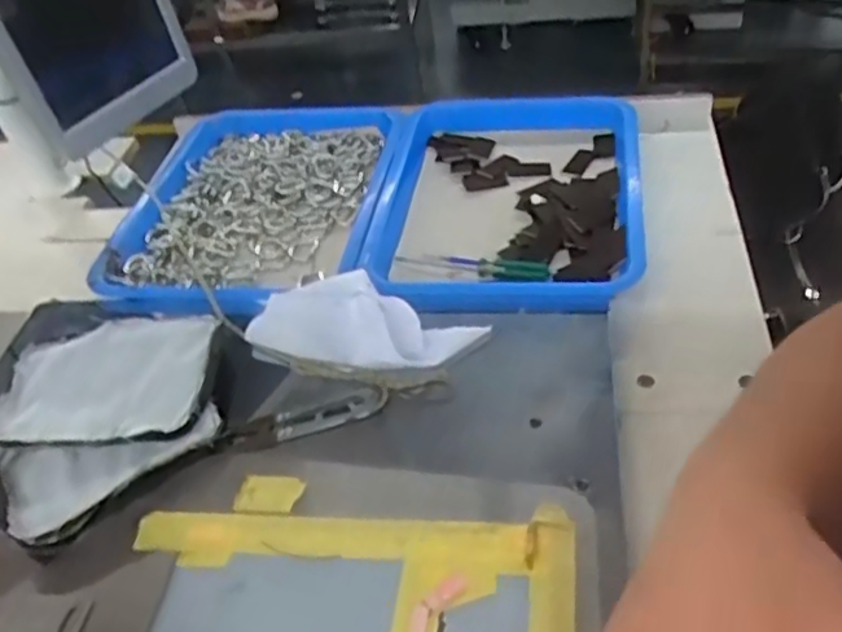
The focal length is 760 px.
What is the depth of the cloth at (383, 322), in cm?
54.1
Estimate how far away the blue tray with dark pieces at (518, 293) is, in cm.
65.7
